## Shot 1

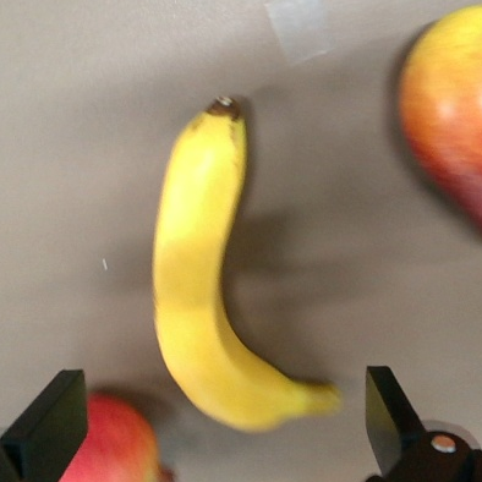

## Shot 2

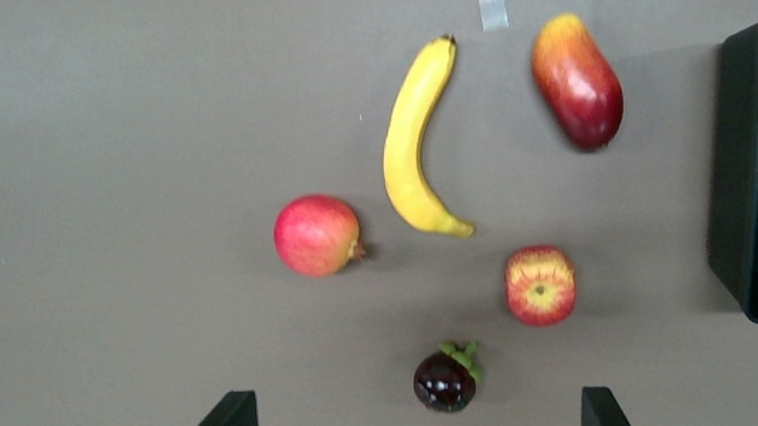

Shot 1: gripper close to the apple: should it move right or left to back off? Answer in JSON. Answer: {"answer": "right"}
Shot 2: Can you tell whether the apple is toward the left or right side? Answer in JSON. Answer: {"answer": "right"}
